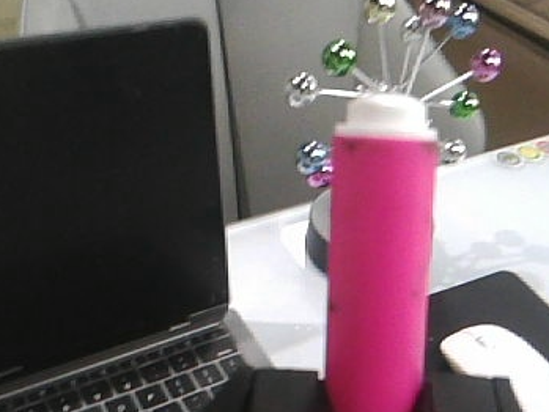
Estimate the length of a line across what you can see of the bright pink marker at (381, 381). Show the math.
Physical size ≈ 1.4 cm
Edge pixels: (326, 380), (422, 383)
Apparent size = sqrt((422 - 326)^2 + (383 - 380)^2) = 96 px
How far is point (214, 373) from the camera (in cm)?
51.3
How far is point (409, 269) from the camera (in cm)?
10.3
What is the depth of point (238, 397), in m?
0.10
